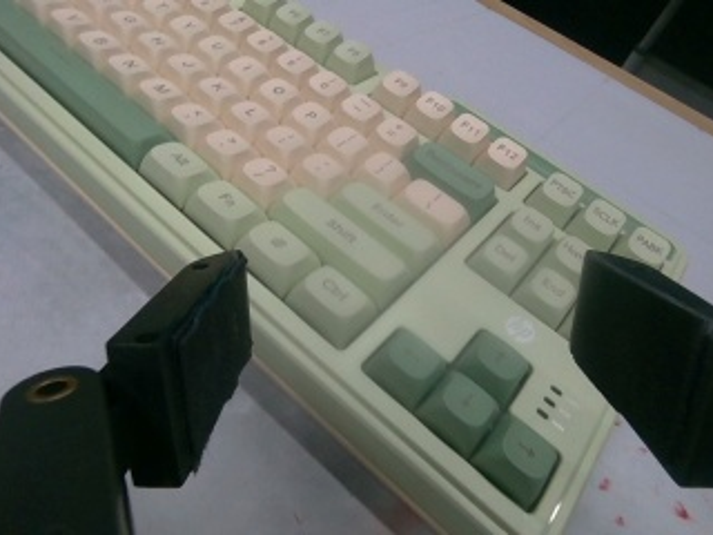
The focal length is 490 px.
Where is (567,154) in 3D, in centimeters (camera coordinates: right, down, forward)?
(12.7, -6.8, 28.6)

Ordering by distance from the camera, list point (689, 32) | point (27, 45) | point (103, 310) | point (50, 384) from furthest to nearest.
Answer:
point (689, 32) → point (27, 45) → point (103, 310) → point (50, 384)

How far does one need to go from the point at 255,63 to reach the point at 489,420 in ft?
0.551

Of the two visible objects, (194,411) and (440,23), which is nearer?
(194,411)

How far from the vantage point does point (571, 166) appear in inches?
10.96

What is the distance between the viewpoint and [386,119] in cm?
20.5

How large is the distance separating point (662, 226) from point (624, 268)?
21.5 cm

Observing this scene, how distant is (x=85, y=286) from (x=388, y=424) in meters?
0.105

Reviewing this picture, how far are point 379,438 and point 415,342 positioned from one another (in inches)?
1.10

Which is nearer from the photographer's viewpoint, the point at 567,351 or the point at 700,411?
the point at 700,411

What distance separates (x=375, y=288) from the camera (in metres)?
0.148

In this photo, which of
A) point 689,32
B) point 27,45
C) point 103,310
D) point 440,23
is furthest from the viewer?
point 689,32

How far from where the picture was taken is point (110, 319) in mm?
152

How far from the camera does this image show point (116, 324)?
15.2 cm

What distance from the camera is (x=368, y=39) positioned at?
1.056ft

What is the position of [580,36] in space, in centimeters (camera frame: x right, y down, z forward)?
(71.0, -73.1, 150.1)

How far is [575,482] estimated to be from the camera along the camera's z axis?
0.128m

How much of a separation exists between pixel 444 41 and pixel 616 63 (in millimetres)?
1409

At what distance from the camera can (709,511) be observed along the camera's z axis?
0.517ft

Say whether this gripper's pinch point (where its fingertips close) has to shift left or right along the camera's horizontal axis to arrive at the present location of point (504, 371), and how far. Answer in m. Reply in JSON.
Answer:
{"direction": "right", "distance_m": 0.030}

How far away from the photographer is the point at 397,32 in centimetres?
34.0

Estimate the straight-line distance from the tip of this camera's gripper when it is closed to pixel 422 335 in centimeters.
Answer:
3.8

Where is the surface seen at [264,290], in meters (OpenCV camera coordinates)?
(-0.027, 0.007, 0.145)

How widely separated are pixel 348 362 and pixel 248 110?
0.107m

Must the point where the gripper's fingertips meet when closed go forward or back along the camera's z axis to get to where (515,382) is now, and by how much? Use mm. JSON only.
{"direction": "forward", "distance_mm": 26}

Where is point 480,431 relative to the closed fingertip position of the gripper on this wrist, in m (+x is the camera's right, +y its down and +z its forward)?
(0.020, 0.036, 0.013)

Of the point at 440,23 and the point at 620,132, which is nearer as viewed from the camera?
the point at 620,132
